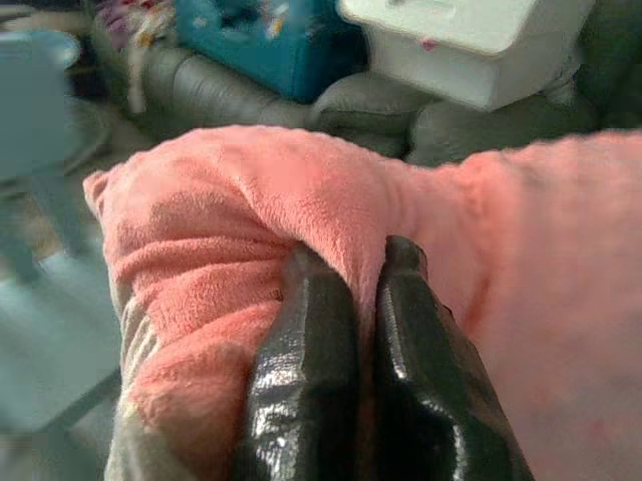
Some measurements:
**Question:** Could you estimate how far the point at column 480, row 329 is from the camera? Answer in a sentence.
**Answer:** The depth is 11 centimeters.

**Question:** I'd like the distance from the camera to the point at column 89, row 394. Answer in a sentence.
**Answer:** Its depth is about 61 centimeters.

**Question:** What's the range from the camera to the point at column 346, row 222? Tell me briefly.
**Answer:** 8 centimeters from the camera.

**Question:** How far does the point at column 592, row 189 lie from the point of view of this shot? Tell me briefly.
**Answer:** 15 centimeters or so.

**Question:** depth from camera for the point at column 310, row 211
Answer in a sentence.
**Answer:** That's 9 centimeters.

